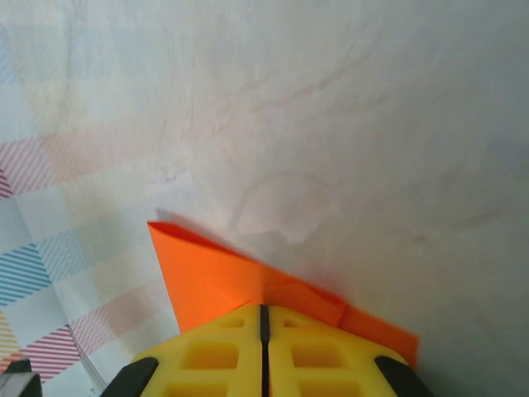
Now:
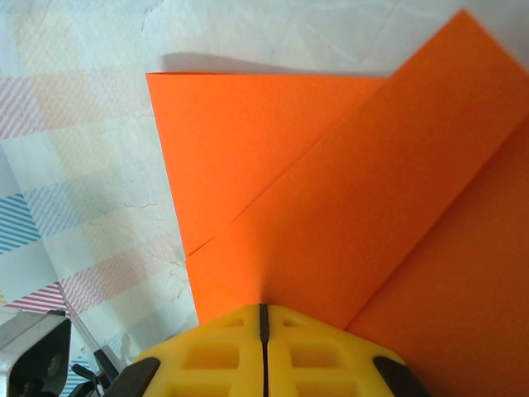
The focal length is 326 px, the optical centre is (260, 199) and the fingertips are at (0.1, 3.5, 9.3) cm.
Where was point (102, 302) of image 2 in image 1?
[110, 341]
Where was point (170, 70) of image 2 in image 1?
[166, 221]
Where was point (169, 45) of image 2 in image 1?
[164, 205]
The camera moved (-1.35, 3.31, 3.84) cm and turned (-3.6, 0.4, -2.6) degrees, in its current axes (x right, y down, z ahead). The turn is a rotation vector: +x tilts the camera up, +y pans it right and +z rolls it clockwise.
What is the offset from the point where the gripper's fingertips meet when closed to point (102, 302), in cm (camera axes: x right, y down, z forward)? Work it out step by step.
In image 1: (110, 341)
Lens distortion: small
Without the rotation = (110, 341) rotated by (3.6, -0.4, 2.6) degrees = (105, 311)
Disparity in y = 311 - 302 = 9 px, too small to triangulate
Depth ≈ 29.5 cm
Right of the camera = (x - centre x) · depth / focal length = (102 - 260) · 29.5 / 326 = -14.3 cm
Down from the camera = (y - centre y) · depth / focal length = (302 - 199) · 29.5 / 326 = 9.3 cm
From the fingertips = (right, down, depth) - fingertips = (-14.3, 9.3, 29.5) - (0.1, 3.5, 9.3) = (-14.4, 5.8, 20.2) cm
If I closed now, would that point be between the fingertips? no
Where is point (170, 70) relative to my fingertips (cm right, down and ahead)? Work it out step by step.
In image 1: (166, 221)
Lens distortion: small
Without the rotation = (166, 221) rotated by (3.6, -0.4, 2.6) degrees = (163, 196)
Disparity in y = 196 - 70 = 126 px
Pixels from centre = 196 - 199 = -3 px
Depth = (focal length · move down - pixels from centre · move ahead) / disparity = (326 · 3.31 - (-3) · 3.84) / 126 = (1079.06 - (-11.52)) / 126 = 1090.58 / 126 = 8.7 cm
Right of the camera = (x - centre x) · depth / focal length = (170 - 260) · 8.7 / 326 = -2.4 cm
Down from the camera = (y - centre y) · depth / focal length = (70 - 199) · 8.7 / 326 = -3.4 cm
From the fingertips = (right, down, depth) - fingertips = (-2.4, -3.4, 8.7) - (0.1, 3.5, 9.3) = (-2.5, -6.9, -0.6) cm
If I closed now, would that point be between the fingertips? no
